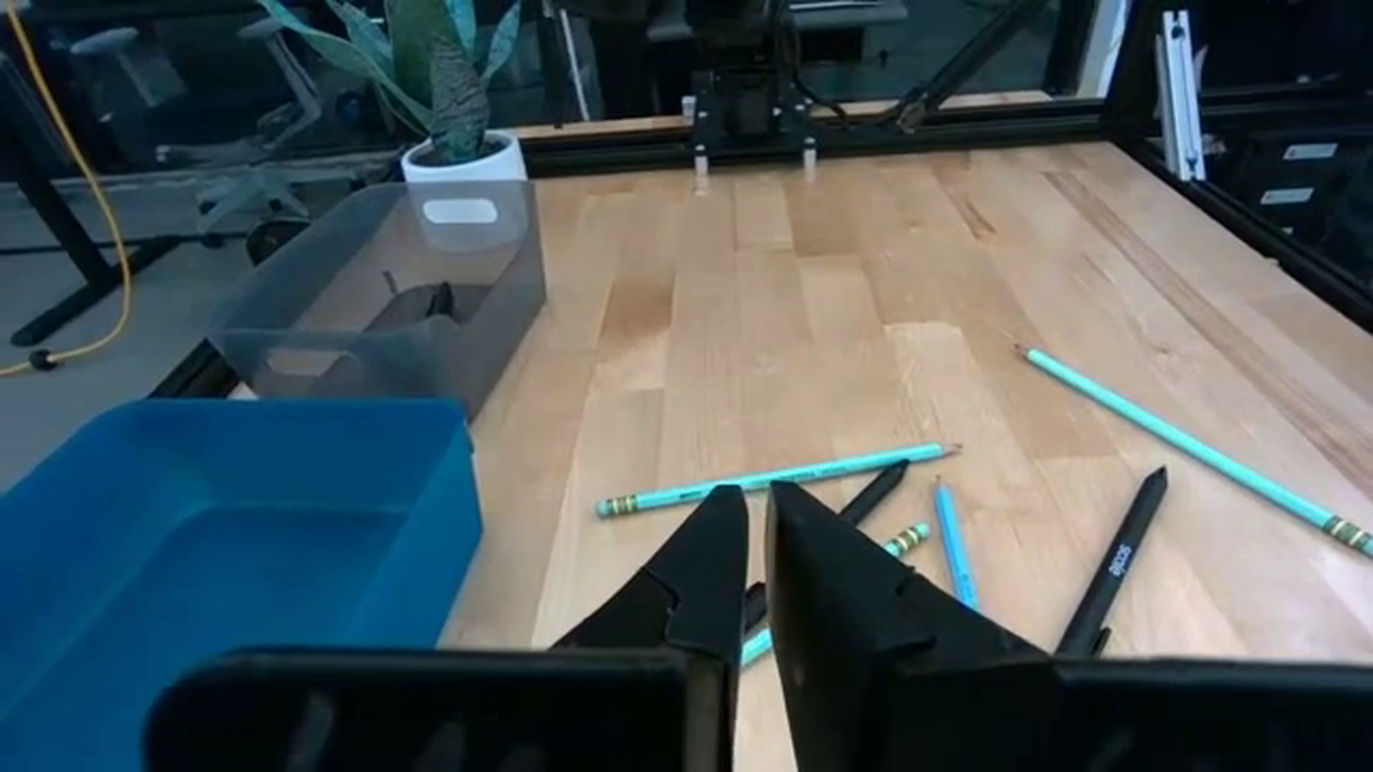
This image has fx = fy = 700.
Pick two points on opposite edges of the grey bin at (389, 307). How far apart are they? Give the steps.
Real span ≈ 18.7 cm
Edge pixels: (228, 299), (543, 299)
Span in the image = 543 - 228 = 315 px
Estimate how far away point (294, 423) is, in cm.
33.2
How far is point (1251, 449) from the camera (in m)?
0.346
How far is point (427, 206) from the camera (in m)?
0.513
